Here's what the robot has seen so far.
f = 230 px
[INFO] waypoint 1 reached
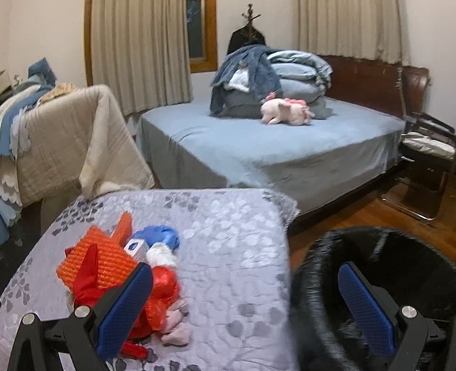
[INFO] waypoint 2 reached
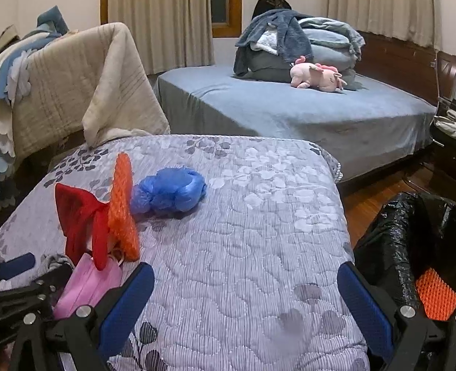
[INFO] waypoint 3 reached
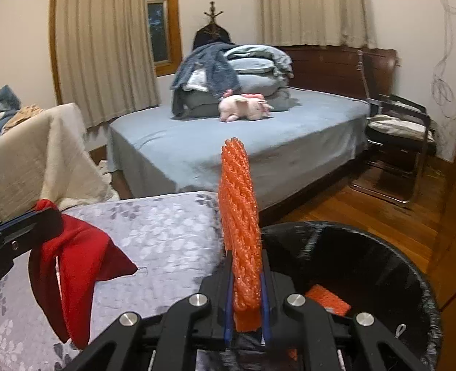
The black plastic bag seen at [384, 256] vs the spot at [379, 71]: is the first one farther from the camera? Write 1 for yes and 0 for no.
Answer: 0
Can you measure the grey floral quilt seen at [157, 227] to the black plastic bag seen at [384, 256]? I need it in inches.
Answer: Roughly 17.2 inches in a straight line.
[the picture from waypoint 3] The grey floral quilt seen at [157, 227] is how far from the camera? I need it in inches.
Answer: 17.4 inches from the camera.
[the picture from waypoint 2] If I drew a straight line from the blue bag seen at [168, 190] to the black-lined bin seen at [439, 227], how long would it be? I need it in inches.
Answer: Approximately 14.8 inches.
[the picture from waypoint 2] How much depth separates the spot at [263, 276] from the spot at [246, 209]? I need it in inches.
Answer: The gap is 3.0 inches.
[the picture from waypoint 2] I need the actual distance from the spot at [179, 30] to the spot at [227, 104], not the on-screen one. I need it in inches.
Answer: Around 73.7 inches.
